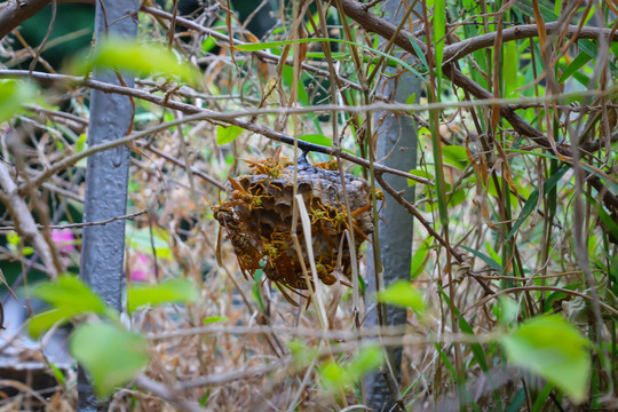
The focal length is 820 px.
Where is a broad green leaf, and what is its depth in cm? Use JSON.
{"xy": [322, 40], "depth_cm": 46.1}
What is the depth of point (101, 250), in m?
0.538
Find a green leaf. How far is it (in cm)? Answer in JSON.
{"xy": [136, 60], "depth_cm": 29.1}
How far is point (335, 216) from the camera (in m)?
0.469
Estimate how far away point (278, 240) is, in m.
0.471
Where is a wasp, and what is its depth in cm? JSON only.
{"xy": [270, 166], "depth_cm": 48.7}
